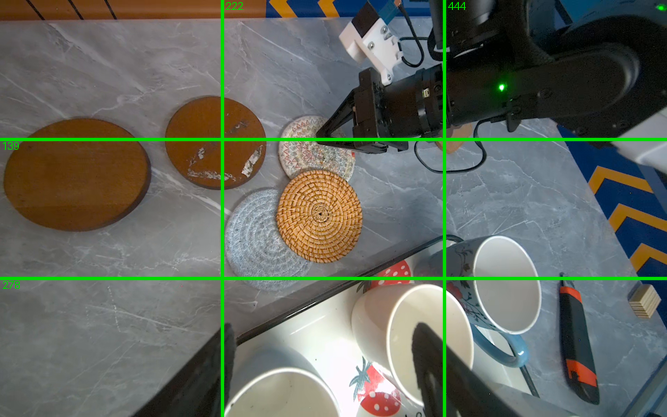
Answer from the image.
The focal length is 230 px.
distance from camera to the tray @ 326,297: 259 millimetres
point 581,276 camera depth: 405 millimetres
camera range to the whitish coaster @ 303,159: 311 millimetres
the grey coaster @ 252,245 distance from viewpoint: 266 millimetres
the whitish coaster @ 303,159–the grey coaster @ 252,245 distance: 122 millimetres
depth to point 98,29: 280 millimetres
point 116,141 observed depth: 244 millimetres
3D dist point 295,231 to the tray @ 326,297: 77 millimetres
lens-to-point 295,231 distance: 272 millimetres
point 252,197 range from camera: 279 millimetres
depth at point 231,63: 319 millimetres
